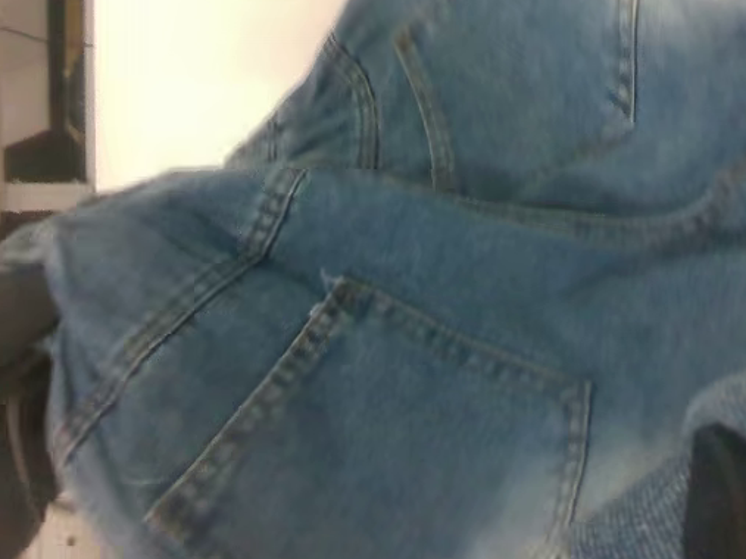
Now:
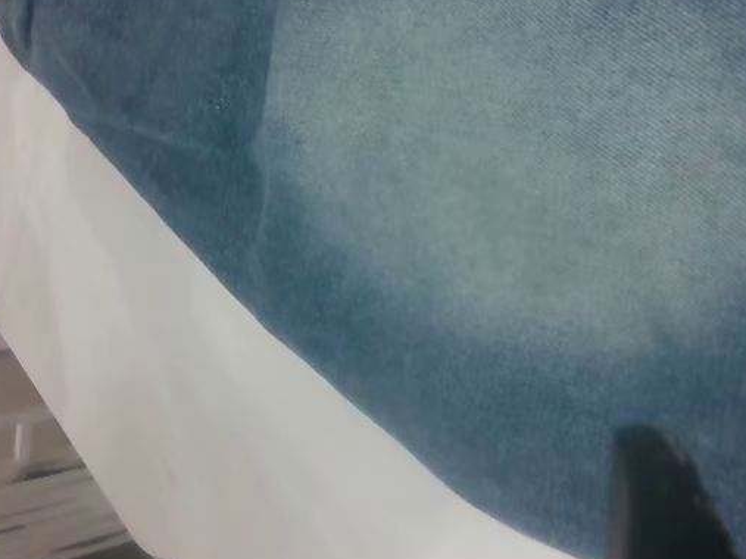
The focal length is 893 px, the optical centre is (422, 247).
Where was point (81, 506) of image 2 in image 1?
out of view
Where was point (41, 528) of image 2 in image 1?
out of view
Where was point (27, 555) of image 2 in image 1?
out of view
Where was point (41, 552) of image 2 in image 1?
out of view
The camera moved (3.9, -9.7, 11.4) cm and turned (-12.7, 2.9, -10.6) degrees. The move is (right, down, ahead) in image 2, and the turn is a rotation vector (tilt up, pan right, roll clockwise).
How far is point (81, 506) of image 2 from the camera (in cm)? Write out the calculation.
In image 1: out of view, so can't triangulate
Estimated depth ≈ 132.0 cm
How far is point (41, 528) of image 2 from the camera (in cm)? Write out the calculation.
In image 1: out of view, so can't triangulate
Estimated depth ≈ 126.4 cm
